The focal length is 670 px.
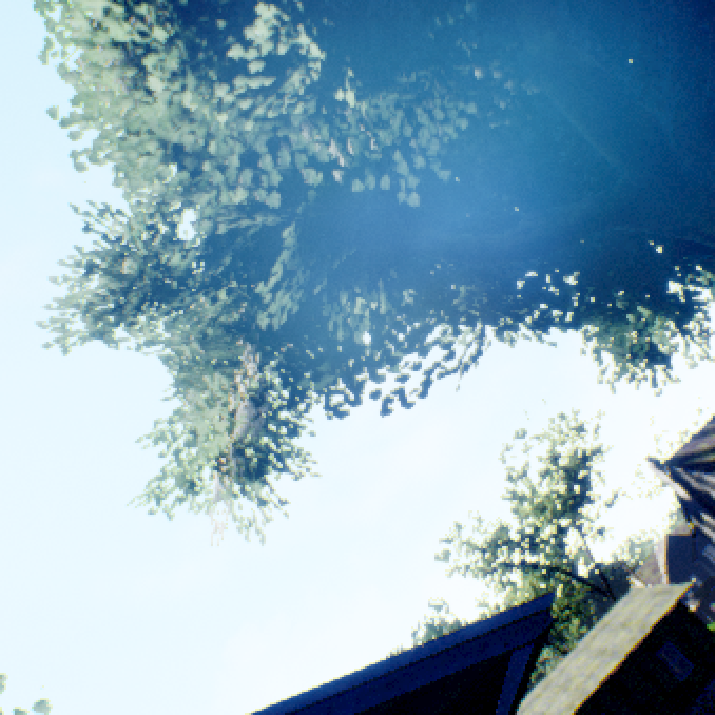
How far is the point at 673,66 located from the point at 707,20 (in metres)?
2.18

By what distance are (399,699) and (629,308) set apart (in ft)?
88.3

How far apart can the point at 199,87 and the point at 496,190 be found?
14.1 metres

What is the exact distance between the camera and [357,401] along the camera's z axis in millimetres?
25952

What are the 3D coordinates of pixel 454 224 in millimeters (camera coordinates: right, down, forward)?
(3948, -5455, 26645)

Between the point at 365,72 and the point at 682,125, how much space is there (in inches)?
583

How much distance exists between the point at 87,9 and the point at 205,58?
320 centimetres

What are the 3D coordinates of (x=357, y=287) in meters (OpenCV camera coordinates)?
(0.03, -2.15, 20.00)

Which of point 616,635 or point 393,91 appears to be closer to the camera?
point 393,91

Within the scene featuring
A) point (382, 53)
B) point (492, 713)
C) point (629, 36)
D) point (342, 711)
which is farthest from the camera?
point (629, 36)

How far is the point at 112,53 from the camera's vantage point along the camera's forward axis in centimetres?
1607

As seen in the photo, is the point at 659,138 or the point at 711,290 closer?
the point at 659,138

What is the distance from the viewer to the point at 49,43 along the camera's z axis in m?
17.1

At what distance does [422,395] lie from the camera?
1056 inches

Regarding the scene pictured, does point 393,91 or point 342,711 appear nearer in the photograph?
point 342,711

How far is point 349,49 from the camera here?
14516 mm

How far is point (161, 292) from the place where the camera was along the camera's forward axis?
25.6 metres

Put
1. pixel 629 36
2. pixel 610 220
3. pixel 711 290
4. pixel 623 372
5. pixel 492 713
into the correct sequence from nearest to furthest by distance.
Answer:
1. pixel 492 713
2. pixel 629 36
3. pixel 610 220
4. pixel 623 372
5. pixel 711 290

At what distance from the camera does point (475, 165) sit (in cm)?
2656

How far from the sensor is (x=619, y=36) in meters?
18.7

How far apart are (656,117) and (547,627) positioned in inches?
748

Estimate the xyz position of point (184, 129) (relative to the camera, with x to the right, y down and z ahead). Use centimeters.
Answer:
(-523, -700, 2026)

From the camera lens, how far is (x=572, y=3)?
67.5 feet
